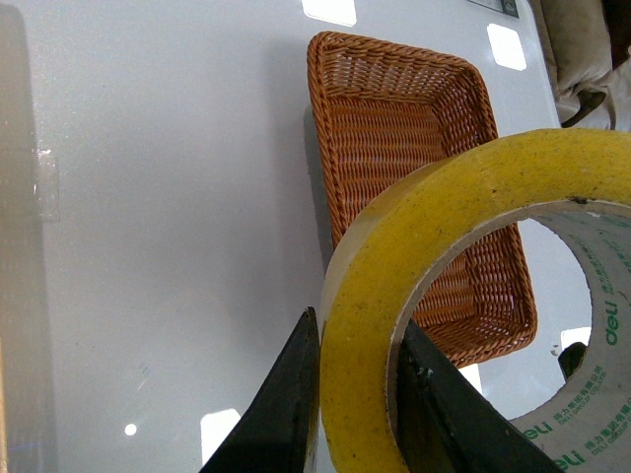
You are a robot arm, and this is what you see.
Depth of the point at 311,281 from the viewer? 0.396 m
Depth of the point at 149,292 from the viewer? 0.329 m
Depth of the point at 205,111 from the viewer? 0.390 m
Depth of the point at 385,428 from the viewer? 0.084 m
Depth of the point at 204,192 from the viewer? 0.371 m
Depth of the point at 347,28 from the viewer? 0.501 m
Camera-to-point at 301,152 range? 0.427 m
